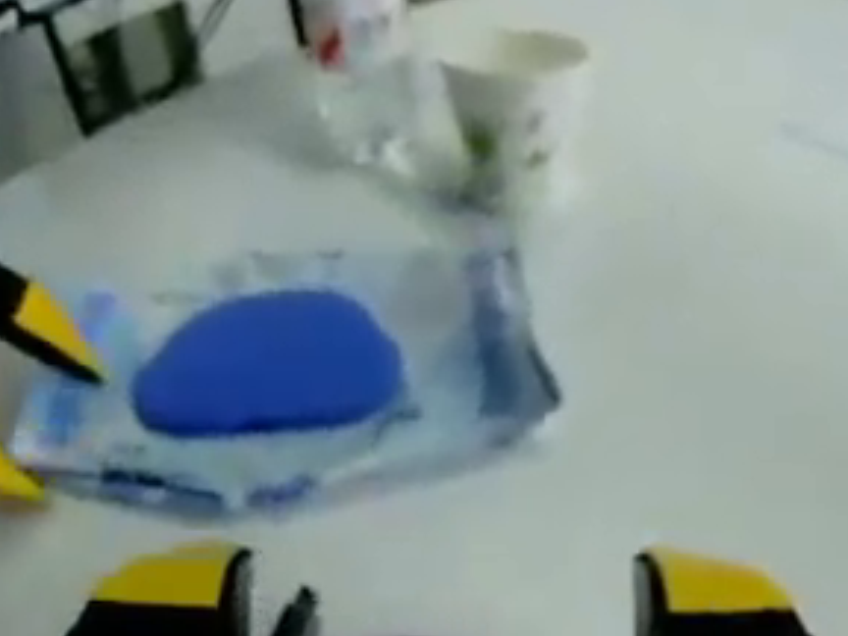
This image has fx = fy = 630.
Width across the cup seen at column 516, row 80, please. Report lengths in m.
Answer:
About 0.058 m.
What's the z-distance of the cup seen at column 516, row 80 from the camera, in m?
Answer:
About 0.262 m.
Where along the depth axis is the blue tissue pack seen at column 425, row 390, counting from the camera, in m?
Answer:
About 0.232 m.
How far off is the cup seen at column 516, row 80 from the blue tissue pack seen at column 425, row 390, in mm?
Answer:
About 138 mm.
